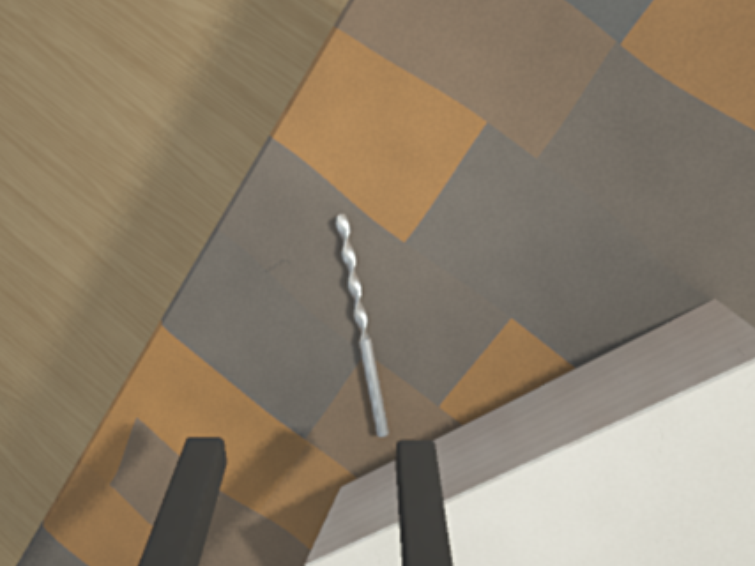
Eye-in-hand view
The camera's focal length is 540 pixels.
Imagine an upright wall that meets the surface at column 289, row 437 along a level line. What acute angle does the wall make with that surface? approximately 90 degrees
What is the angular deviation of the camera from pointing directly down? approximately 20 degrees
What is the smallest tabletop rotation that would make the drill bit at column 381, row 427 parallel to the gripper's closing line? approximately 79 degrees
